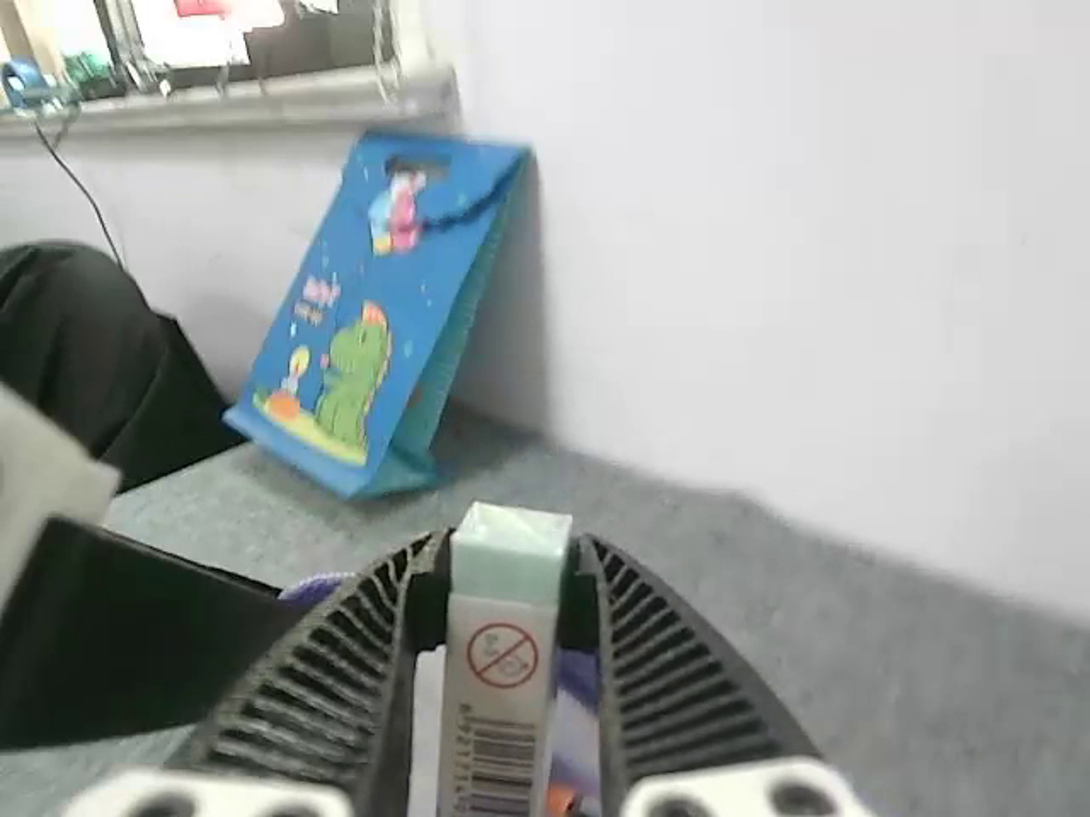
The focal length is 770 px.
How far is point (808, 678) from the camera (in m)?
0.36
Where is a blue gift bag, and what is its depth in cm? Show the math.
Location: (378, 325)
Edge pixels: (318, 481), (424, 134)
Size in the image = √((424 - 318)² + (481 - 134)²) = 363 px
Physical size ≈ 26.8 cm
Depth = focal length × physical size / size in the image = 770 × 26.8 / 363 = 56.8 cm
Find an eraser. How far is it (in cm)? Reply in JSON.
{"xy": [498, 654], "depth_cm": 11.8}
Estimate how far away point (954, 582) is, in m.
0.42
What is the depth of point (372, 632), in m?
0.10
